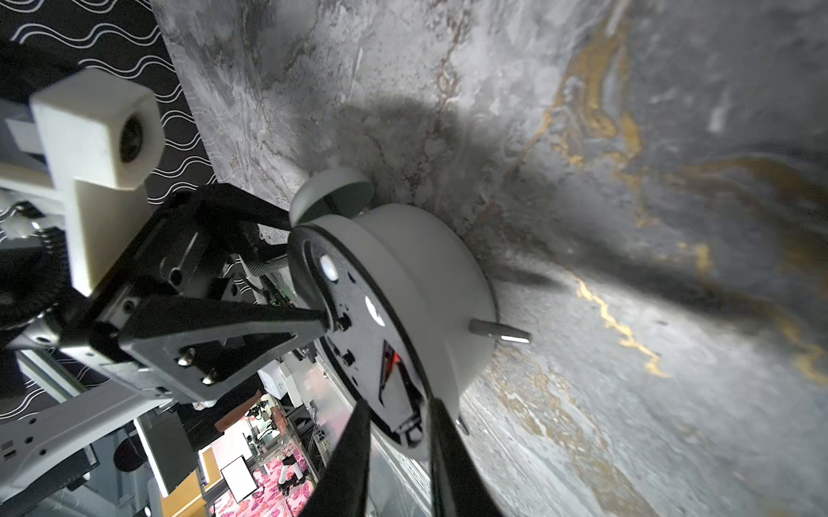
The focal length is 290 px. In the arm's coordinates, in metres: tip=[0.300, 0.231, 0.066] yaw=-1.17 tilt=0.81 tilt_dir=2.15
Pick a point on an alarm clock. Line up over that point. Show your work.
Alarm clock: at (393, 360)
Where the gripper would land: (454, 366)
Error right in the picture ~ -0.019 m
Error up in the picture ~ -0.001 m
Picture right, in the arm's axes = (cos(yaw), sin(yaw)) = (cos(-1.17), sin(-1.17)) = (0.390, -0.921)
Picture up, in the arm's axes = (-sin(yaw), cos(yaw)) = (0.921, 0.390)
Move = error right * picture right + error up * picture up = -0.019 * (0.390, -0.921) + (-0.001) * (0.921, 0.390) = (-0.008, 0.017) m
New position = tip + move = (0.300, 0.231) + (-0.008, 0.017) = (0.292, 0.248) m
Length of the move = sqrt((-0.008)**2 + 0.017**2) = 0.019 m
Lined up to begin with (within 0.02 m)? 0.019 < 0.02, so yes
